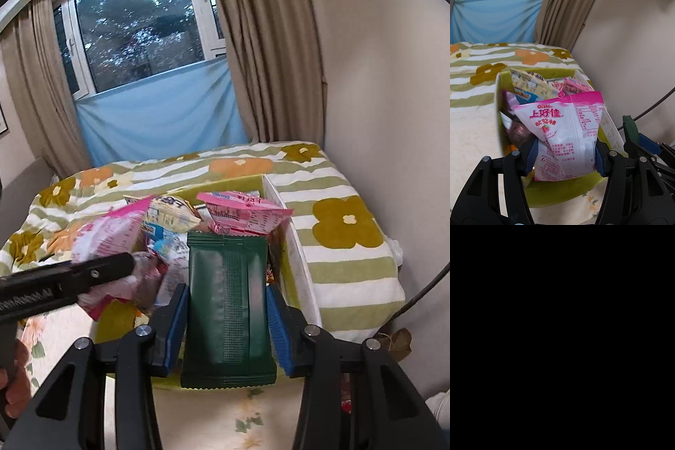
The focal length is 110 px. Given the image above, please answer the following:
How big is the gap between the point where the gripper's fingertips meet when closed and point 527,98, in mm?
126

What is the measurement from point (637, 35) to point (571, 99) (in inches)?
38.51

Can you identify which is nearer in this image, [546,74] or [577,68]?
[546,74]

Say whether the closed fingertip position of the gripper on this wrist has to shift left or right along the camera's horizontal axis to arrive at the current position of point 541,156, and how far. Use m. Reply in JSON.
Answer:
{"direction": "left", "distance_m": 0.025}

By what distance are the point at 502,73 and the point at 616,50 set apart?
0.973 m

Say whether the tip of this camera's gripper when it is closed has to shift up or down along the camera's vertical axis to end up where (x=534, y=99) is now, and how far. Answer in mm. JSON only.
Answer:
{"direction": "up", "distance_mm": 54}

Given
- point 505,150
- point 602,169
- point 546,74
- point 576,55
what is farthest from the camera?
point 576,55

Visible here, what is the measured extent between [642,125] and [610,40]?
85.2 cm

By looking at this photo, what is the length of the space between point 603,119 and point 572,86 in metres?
0.130

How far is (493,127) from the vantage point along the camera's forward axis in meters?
0.283

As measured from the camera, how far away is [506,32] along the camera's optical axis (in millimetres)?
880

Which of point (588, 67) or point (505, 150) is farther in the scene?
point (588, 67)

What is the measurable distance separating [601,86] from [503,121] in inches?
39.73

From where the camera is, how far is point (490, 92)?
525 millimetres

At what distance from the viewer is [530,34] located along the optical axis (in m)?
1.056

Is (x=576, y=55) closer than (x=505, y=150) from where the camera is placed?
No

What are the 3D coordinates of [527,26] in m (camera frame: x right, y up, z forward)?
(-0.454, 1.064, 0.951)

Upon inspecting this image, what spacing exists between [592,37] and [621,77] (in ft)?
2.084

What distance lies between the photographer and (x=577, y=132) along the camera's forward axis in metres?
0.096

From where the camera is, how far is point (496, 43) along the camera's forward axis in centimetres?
84.4

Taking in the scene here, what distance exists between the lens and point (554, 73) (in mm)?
332

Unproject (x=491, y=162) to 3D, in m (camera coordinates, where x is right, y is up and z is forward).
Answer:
(-0.058, -0.042, 0.066)

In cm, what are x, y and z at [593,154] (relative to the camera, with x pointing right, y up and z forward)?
(2.9, -4.1, 9.2)

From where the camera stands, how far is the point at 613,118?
2.993 feet

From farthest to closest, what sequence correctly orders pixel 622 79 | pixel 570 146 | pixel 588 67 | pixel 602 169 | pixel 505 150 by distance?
pixel 588 67, pixel 622 79, pixel 505 150, pixel 570 146, pixel 602 169

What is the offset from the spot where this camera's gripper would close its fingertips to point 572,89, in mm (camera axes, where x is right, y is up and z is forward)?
(23, 83, 127)

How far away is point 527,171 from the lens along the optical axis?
2.77 inches
